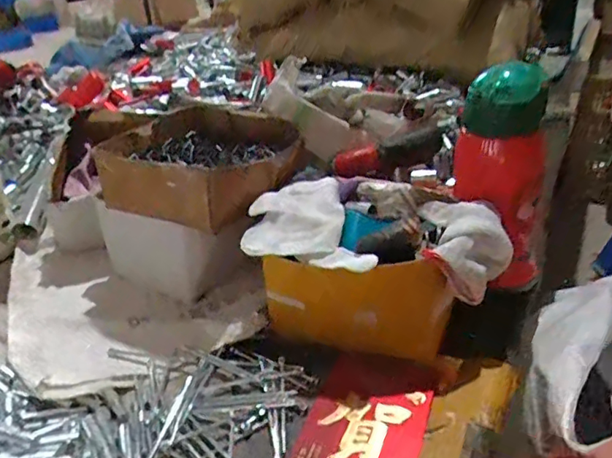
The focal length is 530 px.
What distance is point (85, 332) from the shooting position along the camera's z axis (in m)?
0.51

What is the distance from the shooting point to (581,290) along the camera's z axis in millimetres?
589

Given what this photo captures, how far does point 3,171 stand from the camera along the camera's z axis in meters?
0.73

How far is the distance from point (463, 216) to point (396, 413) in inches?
6.53

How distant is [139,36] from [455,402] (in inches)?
77.22

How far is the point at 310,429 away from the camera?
398 mm

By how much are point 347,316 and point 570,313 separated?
0.900 feet

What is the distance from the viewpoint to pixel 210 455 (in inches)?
15.19

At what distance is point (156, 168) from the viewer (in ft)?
1.59

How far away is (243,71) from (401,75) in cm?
35.5

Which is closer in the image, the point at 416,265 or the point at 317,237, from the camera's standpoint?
the point at 416,265

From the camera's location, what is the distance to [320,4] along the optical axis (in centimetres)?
123.7

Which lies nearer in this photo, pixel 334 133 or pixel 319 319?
pixel 319 319

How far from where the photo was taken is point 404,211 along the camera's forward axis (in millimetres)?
507

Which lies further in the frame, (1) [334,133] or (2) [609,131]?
(1) [334,133]

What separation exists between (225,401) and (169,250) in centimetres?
18.9

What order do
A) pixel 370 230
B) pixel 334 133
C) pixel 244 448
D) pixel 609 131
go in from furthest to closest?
pixel 334 133
pixel 609 131
pixel 370 230
pixel 244 448

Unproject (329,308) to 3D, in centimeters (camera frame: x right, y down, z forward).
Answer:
(2.0, 6.8, 45.0)

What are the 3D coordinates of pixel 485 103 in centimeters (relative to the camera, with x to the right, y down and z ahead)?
(15.8, -11.1, 47.0)

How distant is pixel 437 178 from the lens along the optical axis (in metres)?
0.66

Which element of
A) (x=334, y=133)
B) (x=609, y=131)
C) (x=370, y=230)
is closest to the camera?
(x=370, y=230)

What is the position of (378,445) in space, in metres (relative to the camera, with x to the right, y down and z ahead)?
(0.052, 0.154, 0.379)

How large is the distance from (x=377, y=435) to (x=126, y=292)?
0.31 metres
